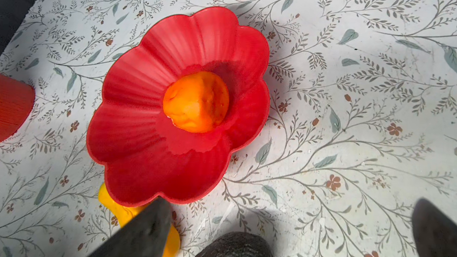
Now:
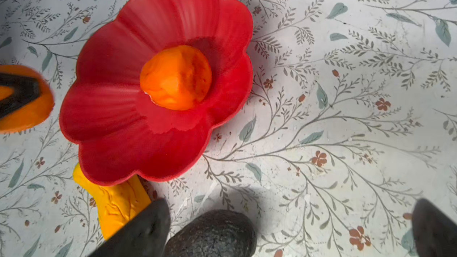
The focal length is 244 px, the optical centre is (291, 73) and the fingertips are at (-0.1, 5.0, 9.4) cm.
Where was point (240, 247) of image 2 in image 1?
out of view
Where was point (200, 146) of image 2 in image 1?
[219, 169]
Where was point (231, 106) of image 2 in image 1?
[249, 130]
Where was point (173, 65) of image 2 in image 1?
[195, 91]
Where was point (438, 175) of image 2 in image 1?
[450, 201]
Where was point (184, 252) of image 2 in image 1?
out of view
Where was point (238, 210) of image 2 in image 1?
[255, 233]
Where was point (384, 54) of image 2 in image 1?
[394, 79]
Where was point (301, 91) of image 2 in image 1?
[315, 115]
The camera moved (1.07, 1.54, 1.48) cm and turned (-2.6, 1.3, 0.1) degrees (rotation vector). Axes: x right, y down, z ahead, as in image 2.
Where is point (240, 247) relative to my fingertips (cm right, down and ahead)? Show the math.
Match in image 1: out of view, so can't triangulate
Depth ~ 21.1 cm
Right of the camera ~ -4.4 cm
Down from the camera ~ 14.1 cm
Offset = (right, down, depth) - fingertips = (-4.4, 14.1, 21.1) - (-0.1, 5.0, 9.4) = (-4.3, 9.1, 11.7) cm
Is that point where the fingertips would close? no
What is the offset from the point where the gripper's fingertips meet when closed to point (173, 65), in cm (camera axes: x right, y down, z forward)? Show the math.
Match in image 1: (195, 91)
Lens distortion: small
With the camera's turn undone = (195, 91) rotated by (2.6, -1.3, -0.1) degrees = (189, 80)
Shift in x = 189 - 173 = 16 px
Pixels from centre = 189 - 291 = -102 px
Depth = (focal length * move right - pixels from centre * move ahead) / shift = (244 * 1.07 - (-102) * 1.48) / 16 = (261.08 - (-150.96)) / 16 = 412.04 / 16 = 25.8 cm
Right of the camera = (x - centre x) * depth / focal length = (173 - 291) * 25.8 / 244 = -12.5 cm
Down from the camera = (y - centre y) * depth / focal length = (65 - 73) * 25.8 / 244 = -0.8 cm
Offset = (right, down, depth) - fingertips = (-12.5, -0.8, 25.8) - (-0.1, 5.0, 9.4) = (-12.4, -5.8, 16.4) cm
Is that point where the fingertips would close? no
